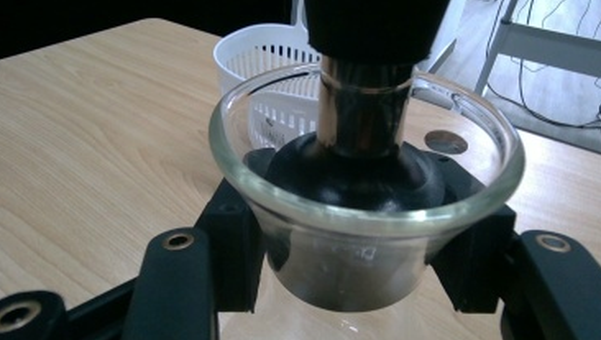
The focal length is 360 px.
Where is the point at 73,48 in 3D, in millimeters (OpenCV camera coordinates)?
(-324, -174, 510)

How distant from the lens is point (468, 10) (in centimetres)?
307.4

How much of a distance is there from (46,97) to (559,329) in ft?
1.604

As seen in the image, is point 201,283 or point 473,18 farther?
point 473,18

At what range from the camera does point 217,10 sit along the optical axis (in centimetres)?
148.8

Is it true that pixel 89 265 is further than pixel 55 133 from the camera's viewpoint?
No

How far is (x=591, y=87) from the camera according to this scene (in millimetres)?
1945

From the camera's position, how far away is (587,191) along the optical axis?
0.322 meters

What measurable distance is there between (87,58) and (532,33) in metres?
1.688

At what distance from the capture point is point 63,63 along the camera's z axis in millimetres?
472

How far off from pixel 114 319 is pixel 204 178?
0.255 meters

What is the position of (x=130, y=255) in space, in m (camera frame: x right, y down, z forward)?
(-0.117, 0.059, 0.251)

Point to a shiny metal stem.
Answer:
(362, 117)

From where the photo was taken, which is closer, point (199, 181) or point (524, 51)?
point (199, 181)

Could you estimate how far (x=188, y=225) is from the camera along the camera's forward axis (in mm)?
273

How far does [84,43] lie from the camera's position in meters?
0.526

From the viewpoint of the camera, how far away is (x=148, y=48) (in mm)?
520

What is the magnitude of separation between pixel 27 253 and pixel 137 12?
123.9 cm
